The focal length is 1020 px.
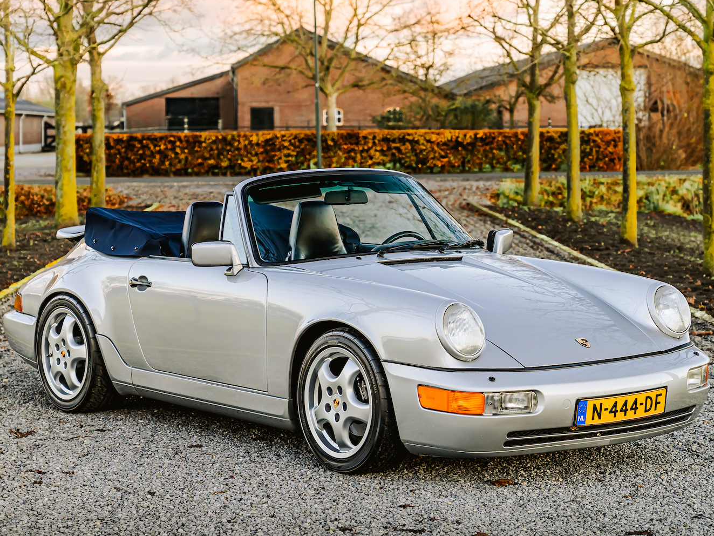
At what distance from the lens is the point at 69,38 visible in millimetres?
15140

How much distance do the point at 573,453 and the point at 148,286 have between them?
2.50 metres

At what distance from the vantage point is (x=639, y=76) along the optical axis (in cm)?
4312

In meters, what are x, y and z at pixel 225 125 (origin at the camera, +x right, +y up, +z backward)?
(-7.41, 8.03, -57.46)

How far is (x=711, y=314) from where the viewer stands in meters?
9.20

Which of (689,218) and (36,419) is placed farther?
(689,218)

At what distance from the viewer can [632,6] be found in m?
14.7

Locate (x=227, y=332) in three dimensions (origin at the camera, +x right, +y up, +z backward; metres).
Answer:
(-0.67, -0.33, -5.27)

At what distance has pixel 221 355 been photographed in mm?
5315

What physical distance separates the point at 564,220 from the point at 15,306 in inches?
496

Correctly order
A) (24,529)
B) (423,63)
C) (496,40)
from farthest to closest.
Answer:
(423,63) → (496,40) → (24,529)

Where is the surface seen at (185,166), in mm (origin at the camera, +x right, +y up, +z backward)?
(-5752, 3402, -34324)

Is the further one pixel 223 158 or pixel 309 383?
pixel 223 158

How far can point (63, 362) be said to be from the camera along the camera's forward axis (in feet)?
20.6

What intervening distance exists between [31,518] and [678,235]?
13397 mm

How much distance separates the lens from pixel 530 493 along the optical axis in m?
4.53

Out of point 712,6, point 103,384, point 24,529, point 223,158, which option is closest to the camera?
point 24,529

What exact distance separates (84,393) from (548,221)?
1271cm

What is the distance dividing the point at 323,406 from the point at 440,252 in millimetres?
1141

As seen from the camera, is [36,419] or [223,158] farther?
[223,158]

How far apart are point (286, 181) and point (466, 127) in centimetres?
3871

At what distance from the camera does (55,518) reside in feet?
14.0

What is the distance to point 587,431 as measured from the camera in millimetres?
4429
